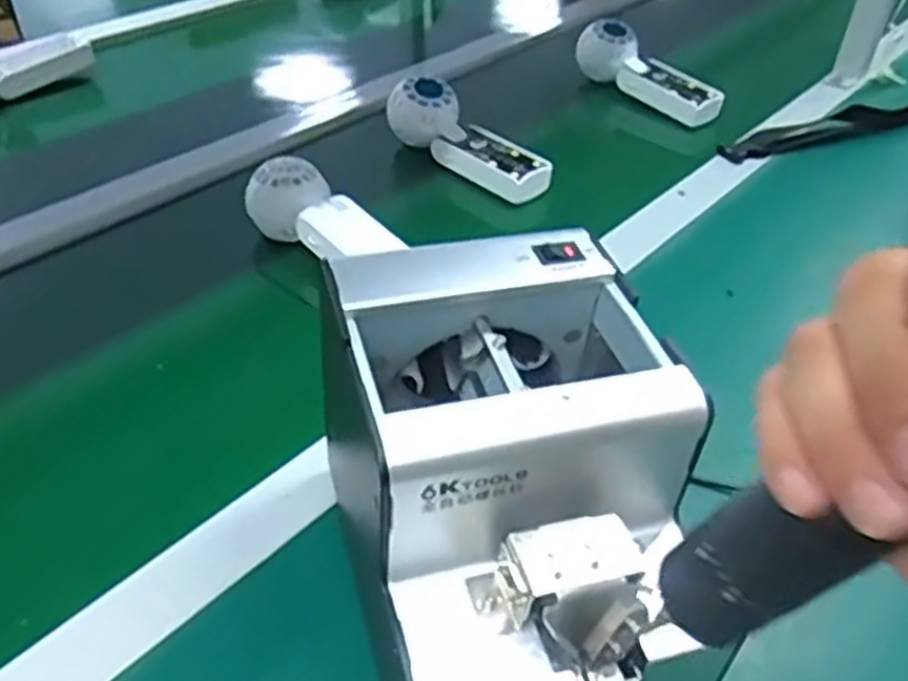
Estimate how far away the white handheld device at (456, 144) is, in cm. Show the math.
Edge pixels: (394, 87), (537, 197)
Physical span ≈ 15.9 cm
Span in the image = sqrt((537 - 394)^2 + (197 - 87)^2) = 180 px
Focal length ≈ 810 px
Distance = focal length * physical span / span in the image = 810 * 15.9 / 180 = 71.5 cm
